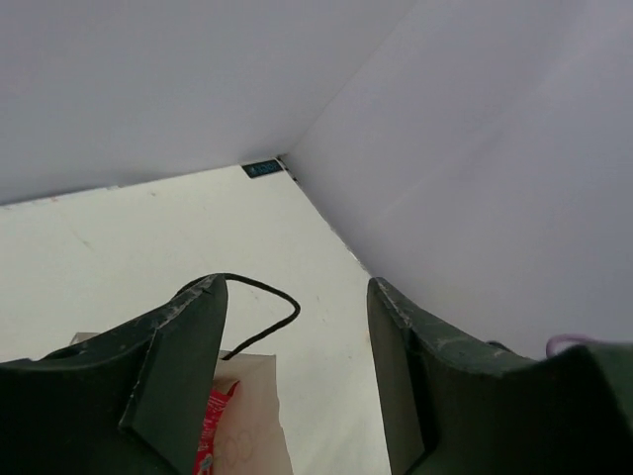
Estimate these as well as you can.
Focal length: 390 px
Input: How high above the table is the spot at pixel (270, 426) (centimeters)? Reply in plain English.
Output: Relative to the table, the height of the spot at pixel (270, 426) is 20.8 centimeters.
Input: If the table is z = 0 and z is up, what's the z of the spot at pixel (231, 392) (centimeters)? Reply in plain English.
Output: Relative to the table, the height of the spot at pixel (231, 392) is 15.5 centimeters.
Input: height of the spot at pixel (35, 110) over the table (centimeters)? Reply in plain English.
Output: Measured up from the table, the spot at pixel (35, 110) is at 13.7 centimeters.
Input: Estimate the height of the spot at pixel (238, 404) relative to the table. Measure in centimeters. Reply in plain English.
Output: Measured up from the table, the spot at pixel (238, 404) is at 16.3 centimeters.
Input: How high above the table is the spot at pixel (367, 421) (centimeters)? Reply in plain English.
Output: Relative to the table, the height of the spot at pixel (367, 421) is 0.0 centimeters.
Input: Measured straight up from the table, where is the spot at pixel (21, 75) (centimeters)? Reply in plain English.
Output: The spot at pixel (21, 75) is 17.8 centimeters above the table.
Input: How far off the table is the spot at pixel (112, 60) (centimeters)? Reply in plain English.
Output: The spot at pixel (112, 60) is 20.2 centimeters above the table.
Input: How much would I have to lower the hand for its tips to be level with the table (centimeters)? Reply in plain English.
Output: The fingertips are 33.9 centimeters off the table.
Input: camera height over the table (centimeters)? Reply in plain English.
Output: The lens's height over the table is 44.1 centimeters.
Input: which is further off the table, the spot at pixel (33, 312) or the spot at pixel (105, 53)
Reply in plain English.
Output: The one that's higher is the spot at pixel (105, 53).
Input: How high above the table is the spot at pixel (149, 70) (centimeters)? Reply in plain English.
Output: Measured up from the table, the spot at pixel (149, 70) is at 19.3 centimeters.
